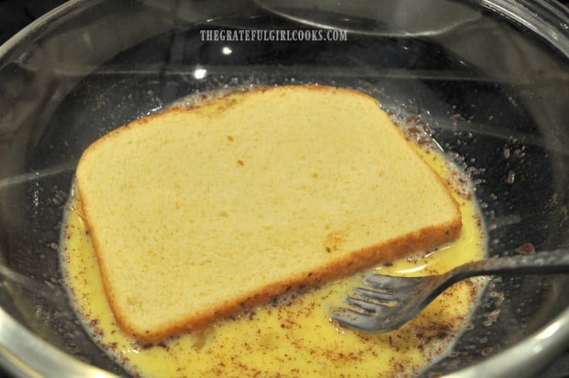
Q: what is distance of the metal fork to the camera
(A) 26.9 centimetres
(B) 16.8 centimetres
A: A
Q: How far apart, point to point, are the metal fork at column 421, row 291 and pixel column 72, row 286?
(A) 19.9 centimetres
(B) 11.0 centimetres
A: B
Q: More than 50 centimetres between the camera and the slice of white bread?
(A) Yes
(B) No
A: B
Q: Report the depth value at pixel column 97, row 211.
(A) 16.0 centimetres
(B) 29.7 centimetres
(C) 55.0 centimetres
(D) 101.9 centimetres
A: B
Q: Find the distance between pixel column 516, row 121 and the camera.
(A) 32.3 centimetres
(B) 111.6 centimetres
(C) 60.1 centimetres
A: A
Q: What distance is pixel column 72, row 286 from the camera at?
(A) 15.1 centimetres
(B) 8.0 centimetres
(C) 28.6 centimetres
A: C
